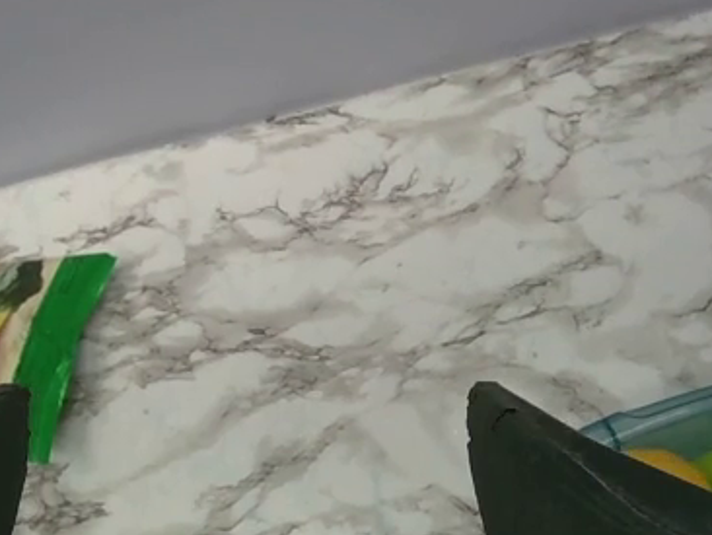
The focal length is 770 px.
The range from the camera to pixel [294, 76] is 0.647 metres.
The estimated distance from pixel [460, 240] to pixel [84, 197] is 0.355 metres.
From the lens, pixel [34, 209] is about 0.709 metres away.
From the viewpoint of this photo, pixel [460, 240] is 0.584 metres away.
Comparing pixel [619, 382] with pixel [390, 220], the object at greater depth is pixel [390, 220].
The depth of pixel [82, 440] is 0.588 metres.
